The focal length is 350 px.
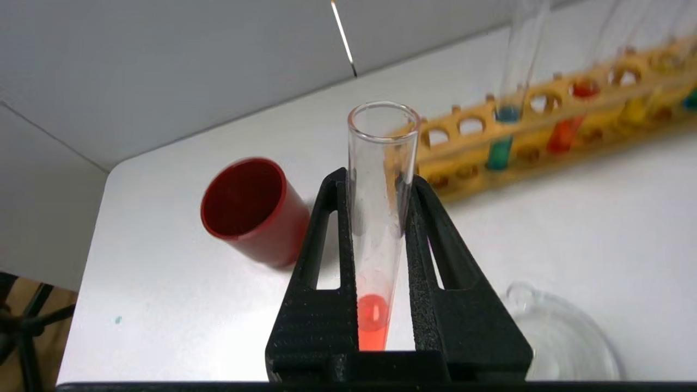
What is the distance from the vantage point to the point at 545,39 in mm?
425

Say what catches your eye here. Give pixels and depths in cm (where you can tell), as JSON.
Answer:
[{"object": "clear glass container", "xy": [560, 337]}, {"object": "opaque dark red cup", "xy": [250, 209], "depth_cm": 36.6}, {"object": "tube", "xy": [382, 136]}]

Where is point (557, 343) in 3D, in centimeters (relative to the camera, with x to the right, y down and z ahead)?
(16.2, 11.5, 26.6)

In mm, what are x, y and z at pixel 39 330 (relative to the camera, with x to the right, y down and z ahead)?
(-1110, 497, 1265)

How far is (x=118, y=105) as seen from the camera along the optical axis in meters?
0.449

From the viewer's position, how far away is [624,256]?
28.6 centimetres

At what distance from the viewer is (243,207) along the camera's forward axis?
35.7 centimetres

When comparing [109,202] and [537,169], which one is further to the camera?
[109,202]

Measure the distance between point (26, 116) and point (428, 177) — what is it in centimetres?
49.5

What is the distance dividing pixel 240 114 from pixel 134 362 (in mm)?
327

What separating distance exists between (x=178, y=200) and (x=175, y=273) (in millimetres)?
104

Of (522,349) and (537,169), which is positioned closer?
(522,349)

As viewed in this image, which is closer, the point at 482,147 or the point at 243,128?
the point at 482,147

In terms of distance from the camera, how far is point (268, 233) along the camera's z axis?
11.69 inches

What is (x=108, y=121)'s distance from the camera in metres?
0.465

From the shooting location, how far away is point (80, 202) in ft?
1.957

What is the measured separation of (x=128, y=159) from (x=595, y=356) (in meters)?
0.605

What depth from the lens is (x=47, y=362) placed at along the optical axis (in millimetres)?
1272
